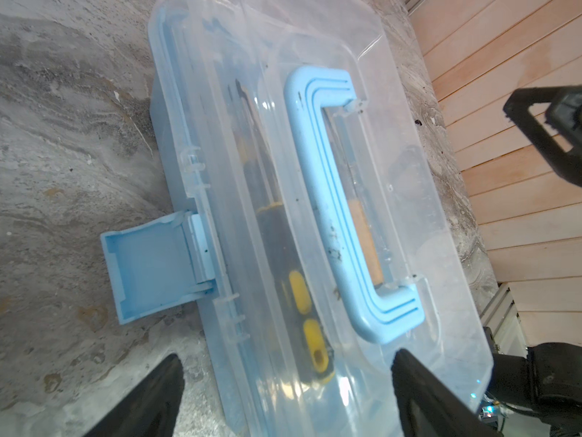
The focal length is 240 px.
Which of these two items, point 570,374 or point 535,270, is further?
point 535,270

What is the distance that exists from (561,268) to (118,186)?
2.674ft

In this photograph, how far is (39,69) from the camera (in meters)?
0.160

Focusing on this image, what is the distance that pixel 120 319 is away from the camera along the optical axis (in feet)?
0.423

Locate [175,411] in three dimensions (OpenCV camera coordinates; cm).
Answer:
(-4.1, 6.4, 8.5)

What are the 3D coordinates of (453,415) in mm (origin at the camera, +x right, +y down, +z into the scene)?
(42, 47, 62)

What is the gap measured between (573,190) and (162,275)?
30.01 inches

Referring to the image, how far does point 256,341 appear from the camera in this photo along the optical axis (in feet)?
0.380

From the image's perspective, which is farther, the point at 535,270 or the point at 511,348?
the point at 535,270

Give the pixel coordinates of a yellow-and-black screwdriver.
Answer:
(303,302)

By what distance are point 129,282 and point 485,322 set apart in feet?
1.990

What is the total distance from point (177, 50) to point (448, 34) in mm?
782

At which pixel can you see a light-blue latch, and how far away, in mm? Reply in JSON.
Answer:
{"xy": [152, 265], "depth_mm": 140}

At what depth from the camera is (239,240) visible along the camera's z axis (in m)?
0.115

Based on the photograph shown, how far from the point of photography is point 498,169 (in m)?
0.601

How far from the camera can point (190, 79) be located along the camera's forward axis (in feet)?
0.404

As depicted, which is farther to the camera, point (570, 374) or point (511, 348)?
point (511, 348)

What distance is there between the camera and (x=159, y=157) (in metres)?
0.191

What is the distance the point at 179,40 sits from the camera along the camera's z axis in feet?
0.408
